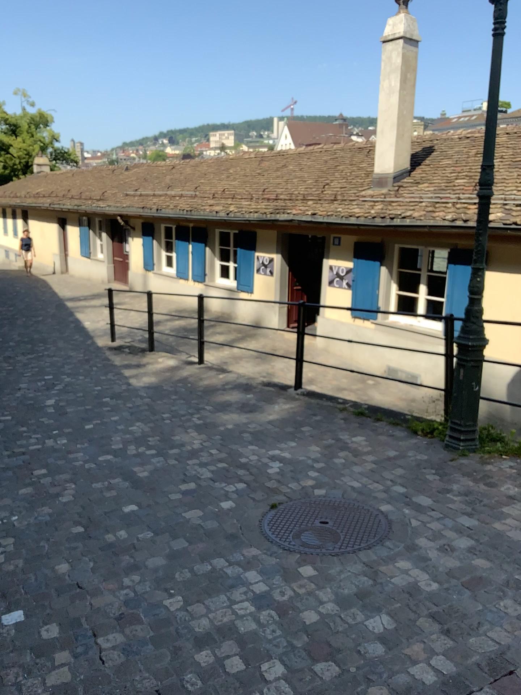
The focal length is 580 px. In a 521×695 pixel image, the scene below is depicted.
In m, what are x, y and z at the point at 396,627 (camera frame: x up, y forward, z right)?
(-1.14, 2.36, 0.54)

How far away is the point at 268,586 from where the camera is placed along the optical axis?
2.68m

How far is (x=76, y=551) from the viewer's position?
310cm

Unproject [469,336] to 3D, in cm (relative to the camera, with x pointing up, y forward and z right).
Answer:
(6, 429, 153)

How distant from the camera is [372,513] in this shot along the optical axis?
3.39 metres

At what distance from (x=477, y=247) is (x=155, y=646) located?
128 inches

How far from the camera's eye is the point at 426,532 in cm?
313

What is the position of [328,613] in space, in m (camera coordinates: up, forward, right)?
(-1.13, 2.46, 0.28)

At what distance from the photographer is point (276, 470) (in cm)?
419

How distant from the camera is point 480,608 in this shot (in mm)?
2457

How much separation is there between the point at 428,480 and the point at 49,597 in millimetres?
2391

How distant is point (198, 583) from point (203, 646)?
0.43 meters

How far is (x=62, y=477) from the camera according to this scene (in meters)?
4.14

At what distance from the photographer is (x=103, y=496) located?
12.4 feet

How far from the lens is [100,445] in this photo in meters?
4.80

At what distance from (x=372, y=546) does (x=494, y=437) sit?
2.06m

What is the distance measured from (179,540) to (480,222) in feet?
9.48

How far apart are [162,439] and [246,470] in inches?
40.6
